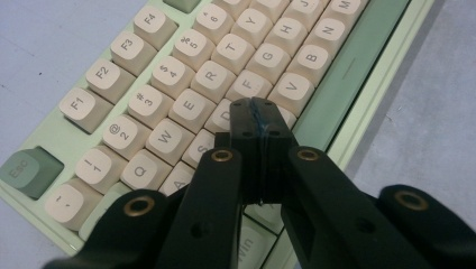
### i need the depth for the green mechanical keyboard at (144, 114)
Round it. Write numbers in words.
five inches

